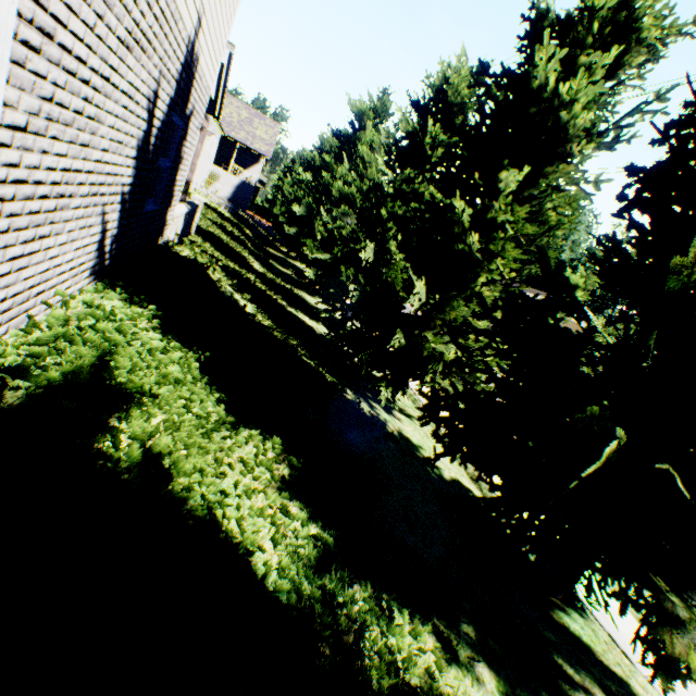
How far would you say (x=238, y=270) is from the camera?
43.7 feet

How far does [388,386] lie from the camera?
833cm

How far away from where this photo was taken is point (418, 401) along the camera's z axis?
1092cm

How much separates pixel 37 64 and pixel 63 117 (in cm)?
52

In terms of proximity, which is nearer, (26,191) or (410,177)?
(26,191)

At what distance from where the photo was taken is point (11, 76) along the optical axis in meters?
2.01

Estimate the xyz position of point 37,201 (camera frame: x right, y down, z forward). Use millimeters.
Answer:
(-2406, -1134, 2697)

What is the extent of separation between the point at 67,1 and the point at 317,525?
4.29 metres

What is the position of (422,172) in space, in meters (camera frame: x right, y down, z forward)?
(2.66, -6.27, 12.43)

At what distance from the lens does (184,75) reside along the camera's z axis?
529 centimetres

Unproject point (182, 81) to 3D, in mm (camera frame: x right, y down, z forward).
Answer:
(-2515, -4049, 5277)

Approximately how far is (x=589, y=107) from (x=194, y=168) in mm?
10319

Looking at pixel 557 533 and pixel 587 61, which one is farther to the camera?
pixel 587 61

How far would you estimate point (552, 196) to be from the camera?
704 centimetres

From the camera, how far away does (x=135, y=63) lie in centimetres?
351

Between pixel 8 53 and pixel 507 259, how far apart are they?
8.19 m

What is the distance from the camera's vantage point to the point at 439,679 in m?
2.63

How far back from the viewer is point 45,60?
7.31ft

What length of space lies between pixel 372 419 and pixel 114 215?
551 cm

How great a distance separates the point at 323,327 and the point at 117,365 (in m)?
10.6

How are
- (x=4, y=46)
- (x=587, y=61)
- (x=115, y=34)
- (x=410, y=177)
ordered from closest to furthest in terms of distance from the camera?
1. (x=4, y=46)
2. (x=115, y=34)
3. (x=587, y=61)
4. (x=410, y=177)

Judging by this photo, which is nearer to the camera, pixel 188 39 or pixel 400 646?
pixel 400 646

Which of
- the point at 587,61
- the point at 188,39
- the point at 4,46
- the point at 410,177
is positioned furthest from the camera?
the point at 410,177
